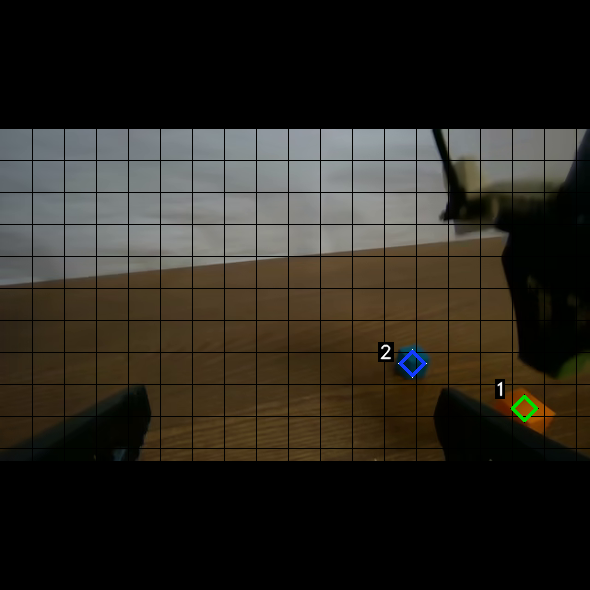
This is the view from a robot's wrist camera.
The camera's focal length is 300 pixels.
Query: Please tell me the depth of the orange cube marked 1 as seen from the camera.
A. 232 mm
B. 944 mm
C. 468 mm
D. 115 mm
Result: A. 232 mm
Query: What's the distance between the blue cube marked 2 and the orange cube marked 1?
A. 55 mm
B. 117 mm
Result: B. 117 mm
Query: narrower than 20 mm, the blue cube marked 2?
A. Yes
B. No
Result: B. No
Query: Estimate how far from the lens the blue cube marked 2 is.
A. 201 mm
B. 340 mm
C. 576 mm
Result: B. 340 mm
